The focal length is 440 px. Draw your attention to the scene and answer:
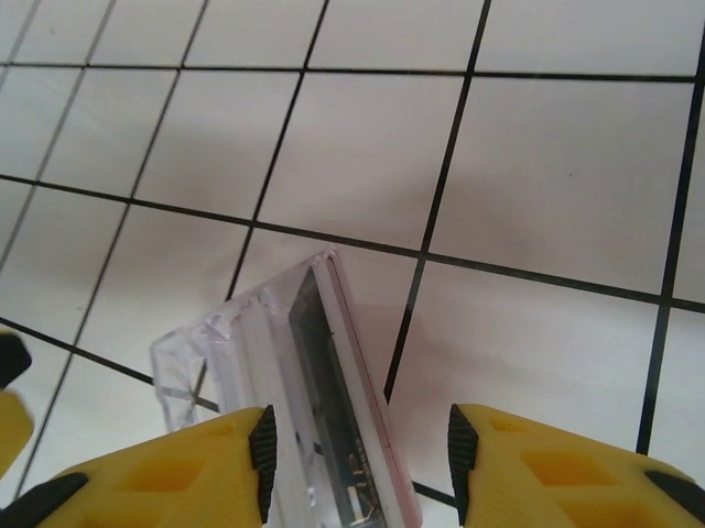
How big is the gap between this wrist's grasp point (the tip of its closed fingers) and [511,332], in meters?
0.116

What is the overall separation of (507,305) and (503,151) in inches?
2.95

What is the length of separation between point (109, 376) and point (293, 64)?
0.714 feet

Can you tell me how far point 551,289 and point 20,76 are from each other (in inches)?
17.46

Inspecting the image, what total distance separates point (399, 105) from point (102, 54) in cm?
25.4

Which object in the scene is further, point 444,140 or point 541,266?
point 444,140

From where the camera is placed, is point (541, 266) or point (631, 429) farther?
point (541, 266)

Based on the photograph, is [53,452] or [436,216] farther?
[53,452]

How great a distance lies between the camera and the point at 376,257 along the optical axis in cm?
21.7

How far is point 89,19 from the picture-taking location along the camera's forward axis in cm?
35.3

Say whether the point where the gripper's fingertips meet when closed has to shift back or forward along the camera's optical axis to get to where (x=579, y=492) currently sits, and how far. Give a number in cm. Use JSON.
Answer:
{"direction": "back", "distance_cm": 3.5}

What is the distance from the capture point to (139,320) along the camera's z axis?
257 millimetres

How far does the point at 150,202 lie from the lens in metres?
0.280

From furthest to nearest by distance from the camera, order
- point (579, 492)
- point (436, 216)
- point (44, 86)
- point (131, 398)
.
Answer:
point (44, 86) → point (131, 398) → point (436, 216) → point (579, 492)

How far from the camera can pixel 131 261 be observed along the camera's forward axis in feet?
0.889

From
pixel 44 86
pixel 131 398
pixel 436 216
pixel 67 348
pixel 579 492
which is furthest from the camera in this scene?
pixel 44 86

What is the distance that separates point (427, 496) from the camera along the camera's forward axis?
0.182 m

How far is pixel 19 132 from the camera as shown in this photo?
1.137ft

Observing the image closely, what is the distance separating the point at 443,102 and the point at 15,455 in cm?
22.4

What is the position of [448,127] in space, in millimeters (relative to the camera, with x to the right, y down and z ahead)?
(49, -72, 221)

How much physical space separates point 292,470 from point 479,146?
16.7cm

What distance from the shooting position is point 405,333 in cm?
20.2

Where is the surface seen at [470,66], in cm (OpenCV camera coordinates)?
(6.2, -10.6, 22.6)

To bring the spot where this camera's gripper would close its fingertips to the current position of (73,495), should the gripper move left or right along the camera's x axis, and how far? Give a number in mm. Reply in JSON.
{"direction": "left", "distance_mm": 41}

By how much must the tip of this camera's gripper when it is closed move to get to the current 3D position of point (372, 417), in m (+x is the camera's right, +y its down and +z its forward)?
(0.004, 0.010, 0.036)

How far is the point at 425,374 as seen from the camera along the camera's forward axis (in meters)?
0.195

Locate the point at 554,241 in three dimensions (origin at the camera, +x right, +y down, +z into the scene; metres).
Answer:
(0.089, -0.012, 0.191)
